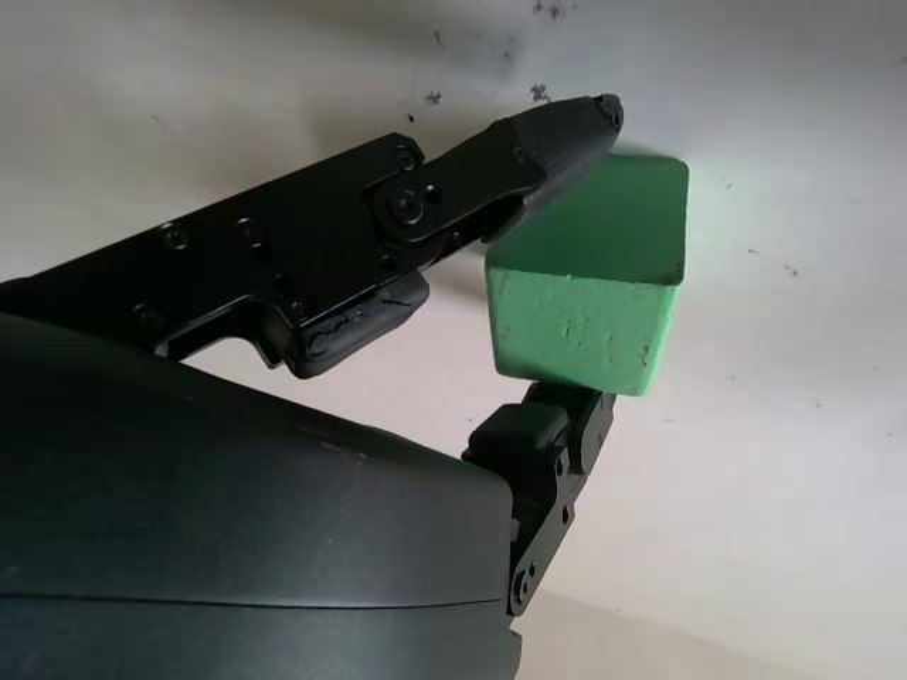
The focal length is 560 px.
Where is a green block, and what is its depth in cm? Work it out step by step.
Position in the image: (584, 279)
Opposite edges: (486, 268), (682, 277)
Size in the image = sqrt((682 - 486)**2 + (277 - 268)**2) = 196 px
Real size ~ 4.5 cm
Distance = focal length * real size / size in the image = 560 * 4.5 / 196 = 12.9 cm
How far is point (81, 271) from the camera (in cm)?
7.0
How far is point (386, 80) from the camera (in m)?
0.155
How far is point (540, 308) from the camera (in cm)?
13.8
